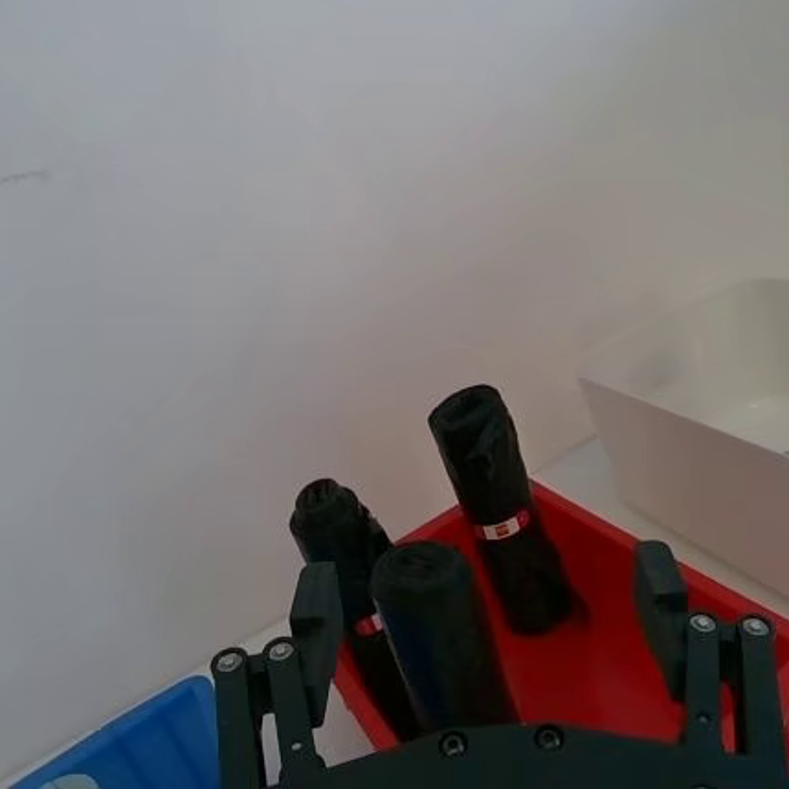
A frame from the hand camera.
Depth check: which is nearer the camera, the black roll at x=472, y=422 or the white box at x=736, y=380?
The black roll.
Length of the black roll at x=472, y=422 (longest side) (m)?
Approximately 0.158 meters.
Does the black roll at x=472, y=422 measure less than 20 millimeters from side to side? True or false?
False.
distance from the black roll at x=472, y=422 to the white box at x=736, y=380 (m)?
Approximately 0.315 meters.
